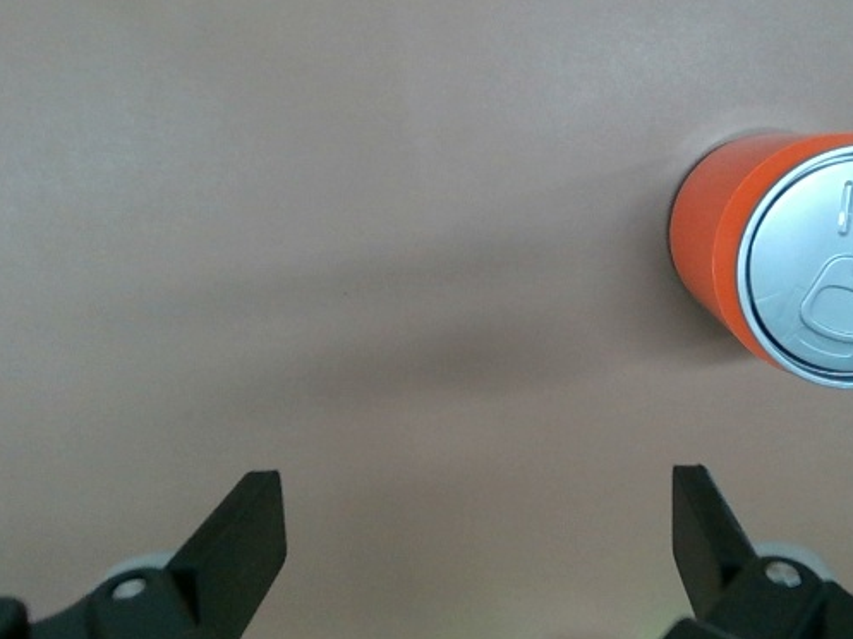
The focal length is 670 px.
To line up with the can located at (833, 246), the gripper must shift right.
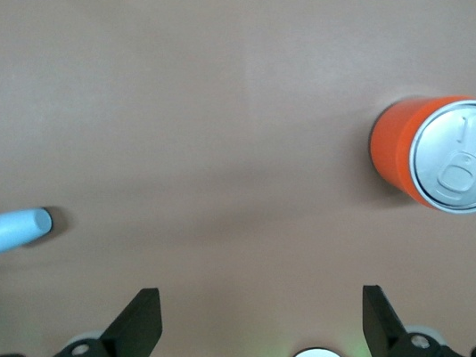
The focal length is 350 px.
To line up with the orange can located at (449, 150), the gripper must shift right.
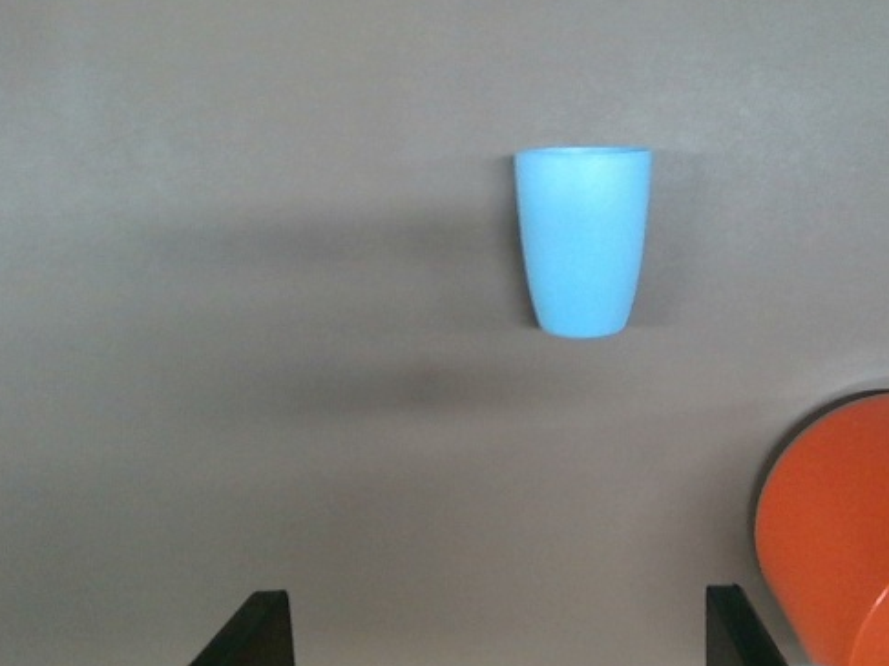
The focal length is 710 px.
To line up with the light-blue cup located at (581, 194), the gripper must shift right.
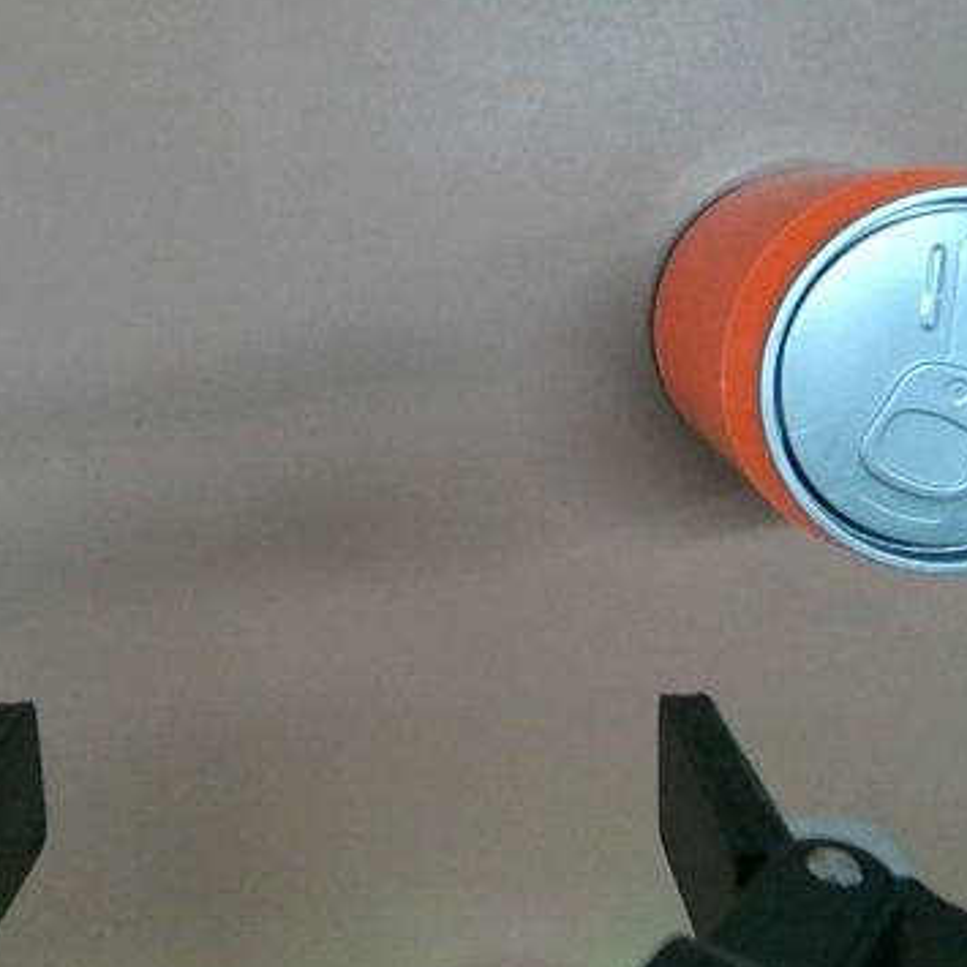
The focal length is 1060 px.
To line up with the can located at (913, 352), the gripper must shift right.
